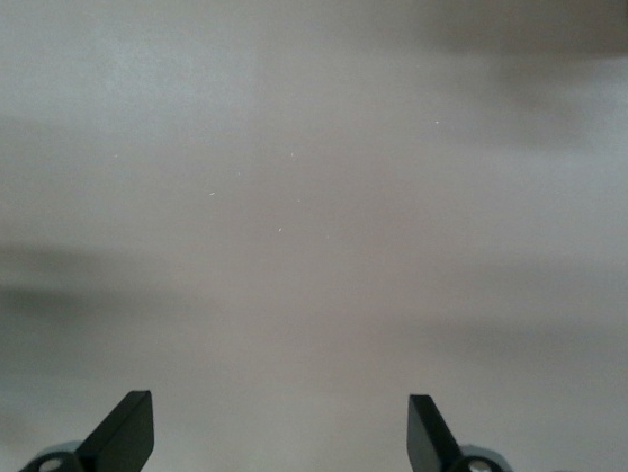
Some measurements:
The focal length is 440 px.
Question: Work out how far pixel (541,177) is from the camera's viewpoint. (Unit: inches) Just the number.
Answer: 20.0

Question: Which one is more distant from the lens: pixel (549,466) or pixel (622,6)?
Answer: pixel (549,466)

Question: Where along the depth axis is pixel (619,444), counting from the camera? (Unit: inches) Just the number.
Answer: 22.2

Question: Please determine how far apart pixel (37,95) and pixel (116,367) are. (Unit: inches) Just the number.
Answer: 14.7

Question: Depth to pixel (204,222), please. (Unit: inches) Just the number.
Answer: 21.8

Question: how far pixel (541,177) from pixel (549,466)
(Unit: inches) Just the number.
Answer: 15.5

Question: Pixel (116,367) is how far from the camera? (Unit: inches) Just the number.
Answer: 23.9

